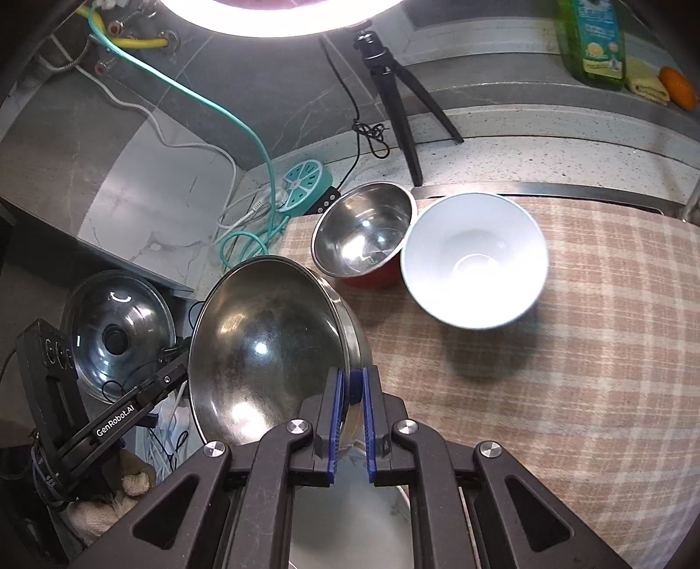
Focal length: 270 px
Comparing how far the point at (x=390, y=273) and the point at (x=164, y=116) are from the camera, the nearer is the point at (x=390, y=273).
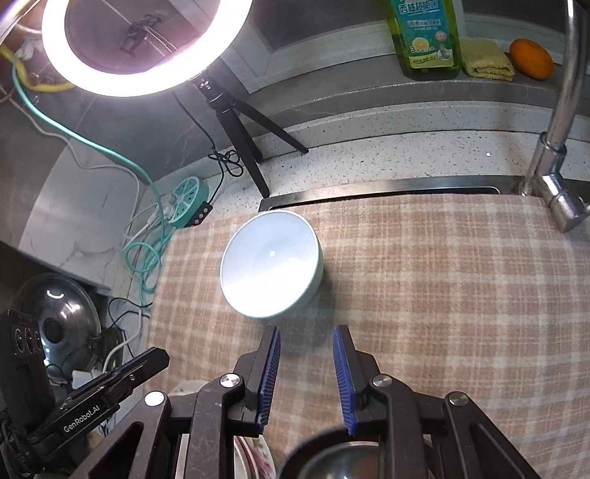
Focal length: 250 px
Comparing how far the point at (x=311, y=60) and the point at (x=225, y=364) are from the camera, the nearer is the point at (x=225, y=364).
